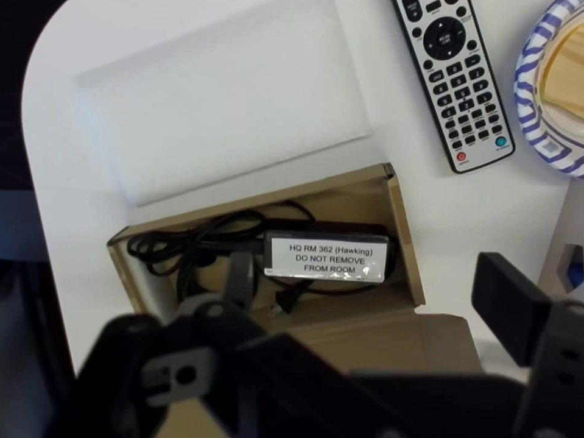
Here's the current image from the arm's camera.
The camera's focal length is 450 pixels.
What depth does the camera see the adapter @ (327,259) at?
~38.4 cm.
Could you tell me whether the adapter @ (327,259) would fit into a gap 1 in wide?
No.
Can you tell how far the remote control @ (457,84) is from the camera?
~34.0 cm.
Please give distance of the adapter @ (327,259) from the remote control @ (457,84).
~17.2 cm.
